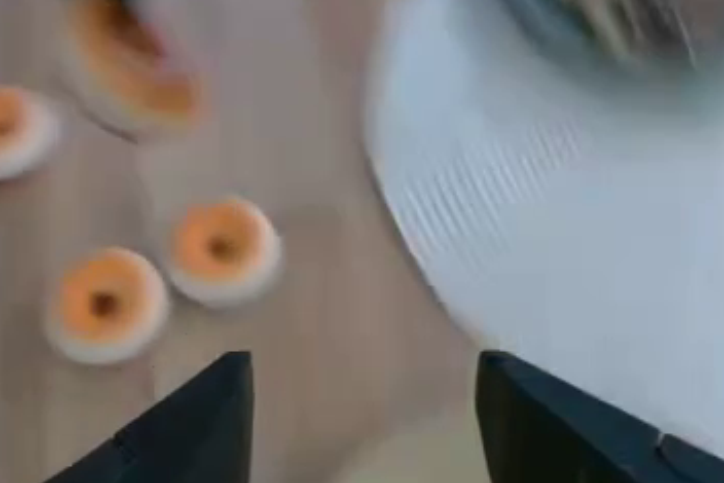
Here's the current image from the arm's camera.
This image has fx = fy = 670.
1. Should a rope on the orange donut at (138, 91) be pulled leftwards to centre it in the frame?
no
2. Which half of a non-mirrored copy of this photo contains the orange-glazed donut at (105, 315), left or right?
left
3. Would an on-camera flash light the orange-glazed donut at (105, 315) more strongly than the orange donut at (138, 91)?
no
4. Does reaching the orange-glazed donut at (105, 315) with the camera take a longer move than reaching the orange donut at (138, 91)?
yes
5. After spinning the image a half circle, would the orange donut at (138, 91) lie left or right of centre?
right
